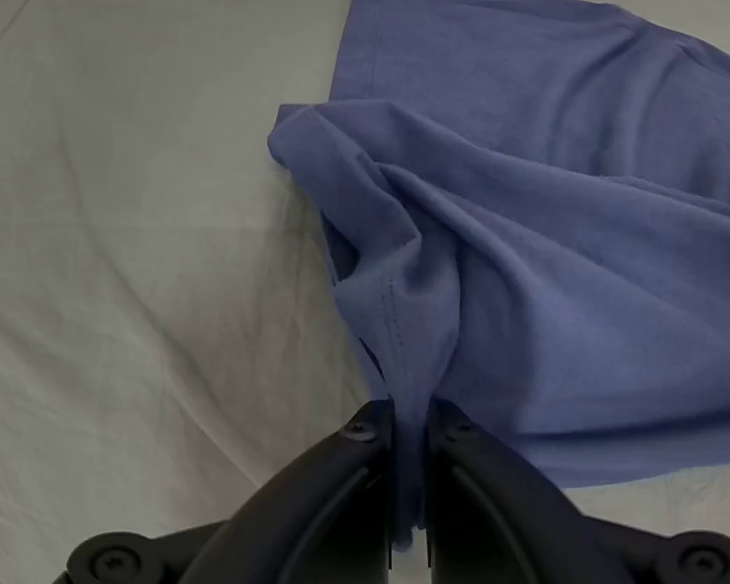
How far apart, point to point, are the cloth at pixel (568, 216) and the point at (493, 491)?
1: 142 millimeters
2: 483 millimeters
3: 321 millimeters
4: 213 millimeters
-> 1
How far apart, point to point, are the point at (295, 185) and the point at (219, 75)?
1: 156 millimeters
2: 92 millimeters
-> 2
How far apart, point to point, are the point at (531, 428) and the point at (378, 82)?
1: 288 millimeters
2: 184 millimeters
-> 2
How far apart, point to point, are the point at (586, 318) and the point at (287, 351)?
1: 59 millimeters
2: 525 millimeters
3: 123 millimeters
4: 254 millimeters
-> 3
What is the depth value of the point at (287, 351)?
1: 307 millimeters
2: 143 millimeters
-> 2
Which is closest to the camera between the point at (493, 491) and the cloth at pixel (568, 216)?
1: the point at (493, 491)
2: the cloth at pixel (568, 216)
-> 1
